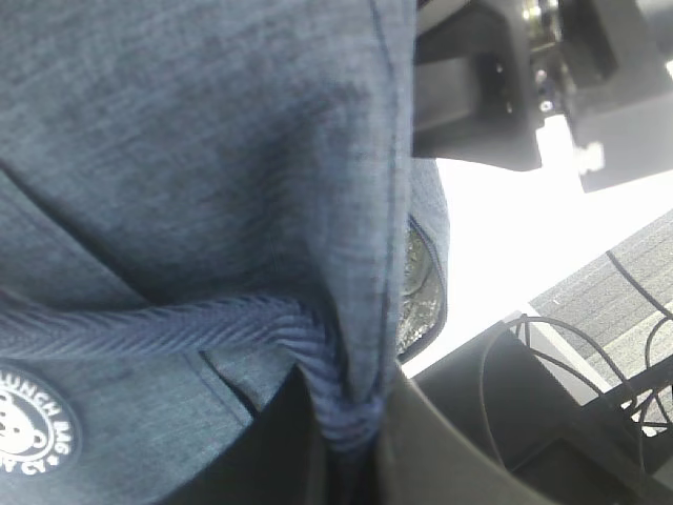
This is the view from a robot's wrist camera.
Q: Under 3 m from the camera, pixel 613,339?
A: yes
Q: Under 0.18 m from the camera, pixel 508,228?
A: no
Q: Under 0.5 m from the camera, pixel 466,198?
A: yes
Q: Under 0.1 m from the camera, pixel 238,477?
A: yes
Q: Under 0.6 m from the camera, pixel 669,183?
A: yes
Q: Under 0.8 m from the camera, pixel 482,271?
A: yes
